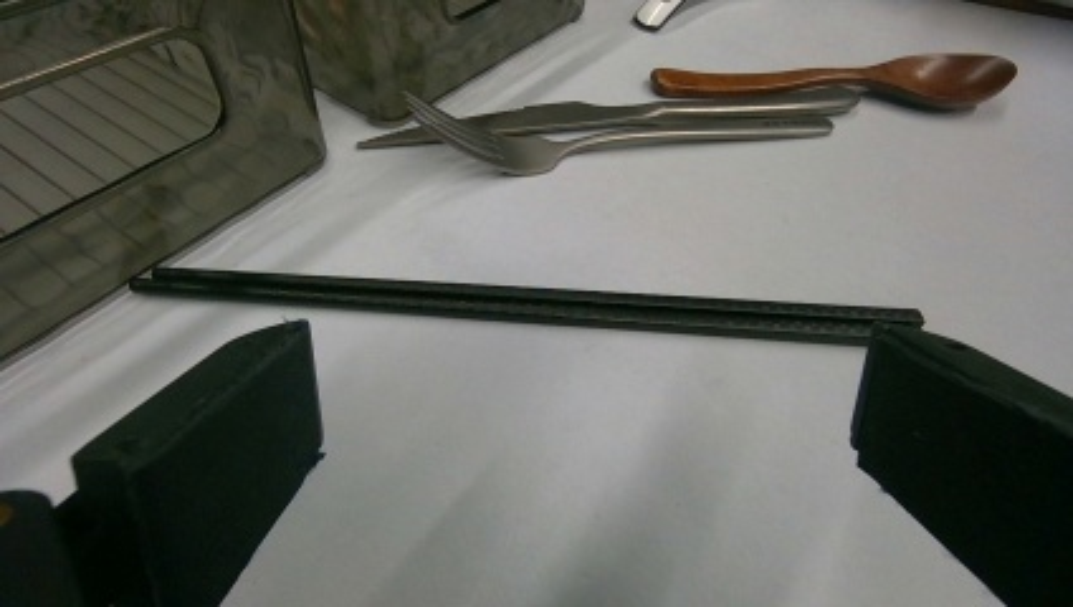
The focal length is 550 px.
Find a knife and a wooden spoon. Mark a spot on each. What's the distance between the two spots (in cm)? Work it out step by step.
Knife: pixel (821, 102), depth ≈ 25.5 cm
Wooden spoon: pixel (932, 82), depth ≈ 26.2 cm
Gap in the image plane ≈ 5.9 cm
Depth gap = 26.2 - 25.5 = 0.7 cm
Distance = √(gap in the image plane² + depth gap²) = √(5.9² + 0.7²) = 5.9 cm
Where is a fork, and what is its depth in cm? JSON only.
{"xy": [522, 155], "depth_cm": 21.4}
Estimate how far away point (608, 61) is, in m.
0.270
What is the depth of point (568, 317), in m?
0.169
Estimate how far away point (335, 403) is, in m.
0.147
